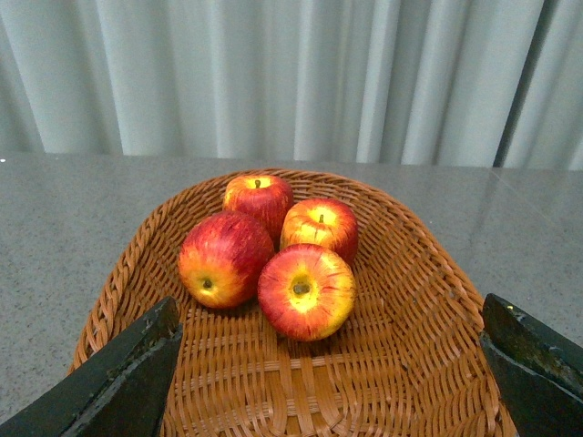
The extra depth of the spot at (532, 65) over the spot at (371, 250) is 21.1 centimetres.
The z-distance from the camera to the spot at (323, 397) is 23.2 centimetres.
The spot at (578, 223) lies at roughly 46.5 centimetres from the camera.
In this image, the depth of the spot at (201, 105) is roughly 61.9 centimetres.
